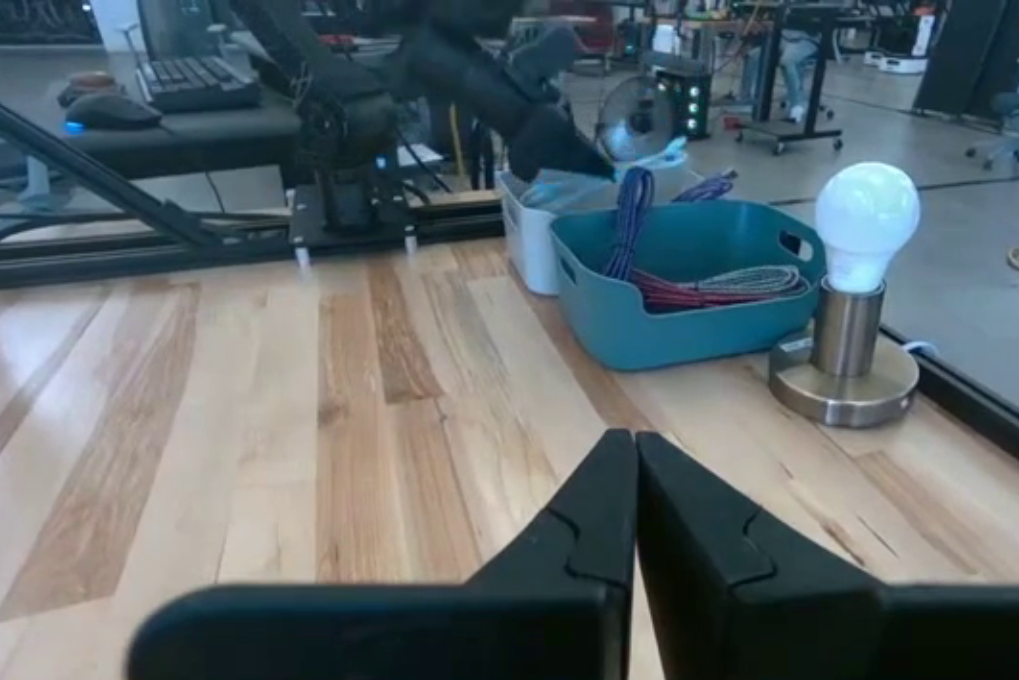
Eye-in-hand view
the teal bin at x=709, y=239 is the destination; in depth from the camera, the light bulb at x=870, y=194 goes farther
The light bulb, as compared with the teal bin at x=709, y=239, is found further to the right in the image.
